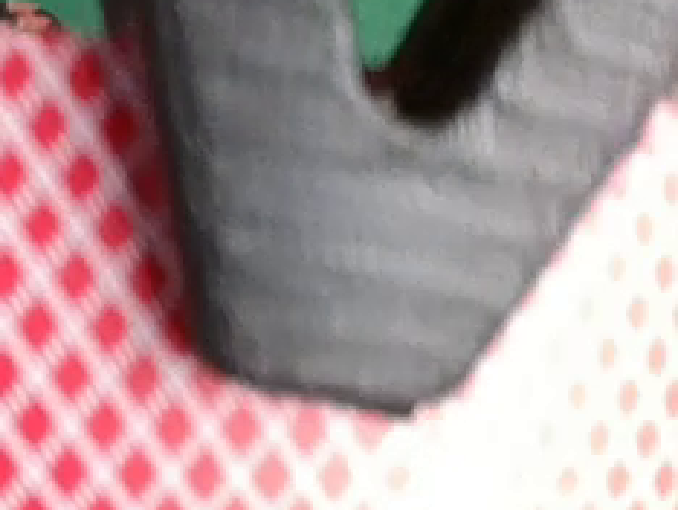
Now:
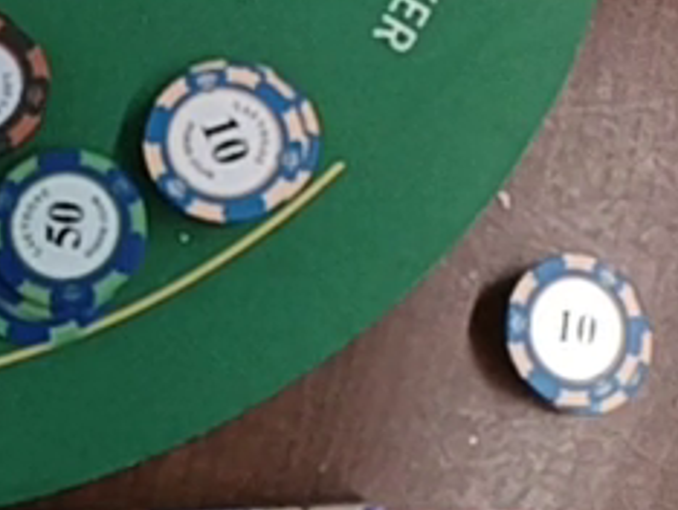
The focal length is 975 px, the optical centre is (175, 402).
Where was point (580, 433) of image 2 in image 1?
hidden
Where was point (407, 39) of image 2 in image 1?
hidden
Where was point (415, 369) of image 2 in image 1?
hidden
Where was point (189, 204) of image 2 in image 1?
hidden
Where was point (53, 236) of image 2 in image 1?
hidden
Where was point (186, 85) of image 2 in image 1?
hidden
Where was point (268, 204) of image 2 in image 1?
hidden
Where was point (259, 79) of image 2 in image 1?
hidden
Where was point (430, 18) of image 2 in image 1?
hidden
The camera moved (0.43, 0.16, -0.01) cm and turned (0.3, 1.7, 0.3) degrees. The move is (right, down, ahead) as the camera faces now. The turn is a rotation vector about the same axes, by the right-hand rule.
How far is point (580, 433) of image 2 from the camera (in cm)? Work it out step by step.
Match in image 1: hidden, so can't triangulate
Estimated depth: about 25.2 cm
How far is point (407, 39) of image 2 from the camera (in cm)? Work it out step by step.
Match in image 1: hidden, so can't triangulate
Estimated depth: about 25.0 cm
